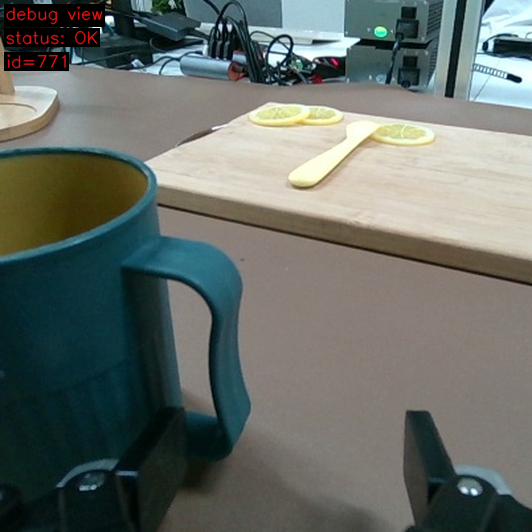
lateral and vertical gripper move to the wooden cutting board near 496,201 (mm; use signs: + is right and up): +124, +81
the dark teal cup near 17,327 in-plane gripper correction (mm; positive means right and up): -62, +49
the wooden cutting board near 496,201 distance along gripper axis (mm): 189
